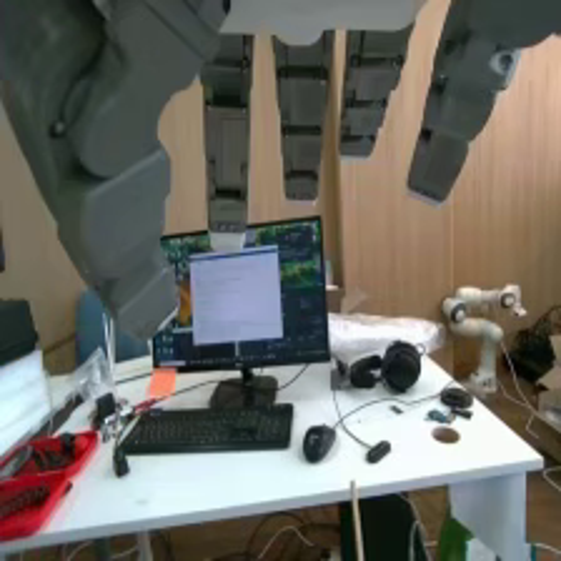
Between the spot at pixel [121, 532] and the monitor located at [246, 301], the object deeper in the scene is the monitor located at [246, 301].
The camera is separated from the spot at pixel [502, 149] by 2.72 m.
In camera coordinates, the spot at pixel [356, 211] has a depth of 2.57 m.
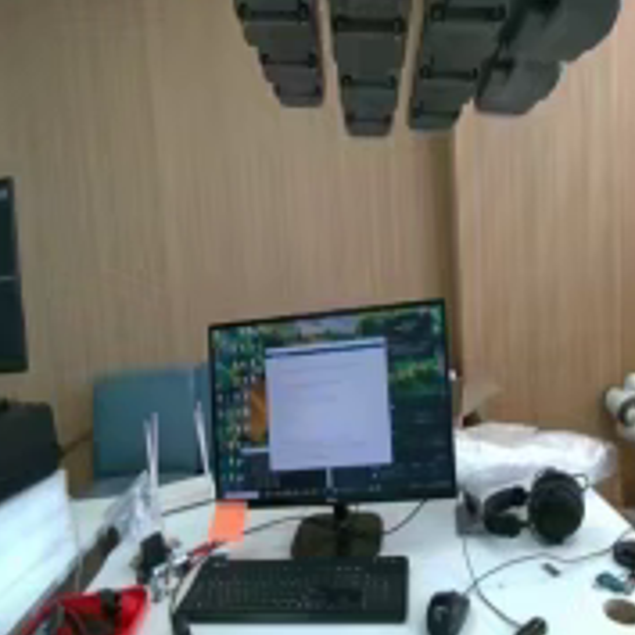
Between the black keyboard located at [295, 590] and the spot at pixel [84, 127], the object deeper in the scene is the spot at pixel [84, 127].
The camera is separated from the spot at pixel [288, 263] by 2.89 m.
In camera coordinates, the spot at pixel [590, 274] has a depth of 2.58 m.
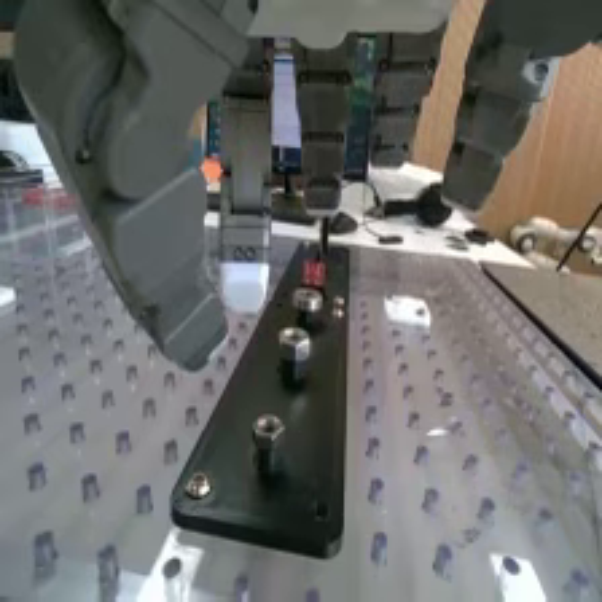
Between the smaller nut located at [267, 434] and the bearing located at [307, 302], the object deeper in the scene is the bearing.
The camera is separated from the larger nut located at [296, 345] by 0.22 m.
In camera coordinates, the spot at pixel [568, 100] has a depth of 2.51 m.
